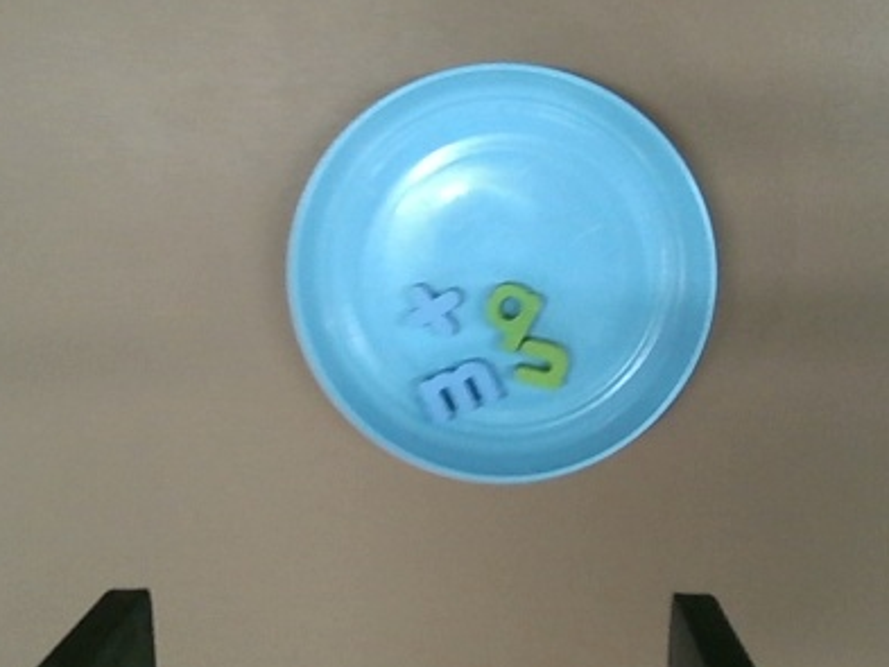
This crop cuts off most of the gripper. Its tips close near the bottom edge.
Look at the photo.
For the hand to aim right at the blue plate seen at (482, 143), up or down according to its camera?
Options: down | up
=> up
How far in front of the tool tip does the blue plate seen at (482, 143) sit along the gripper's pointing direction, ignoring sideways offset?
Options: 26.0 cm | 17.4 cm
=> 26.0 cm
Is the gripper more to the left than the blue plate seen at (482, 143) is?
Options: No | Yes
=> Yes
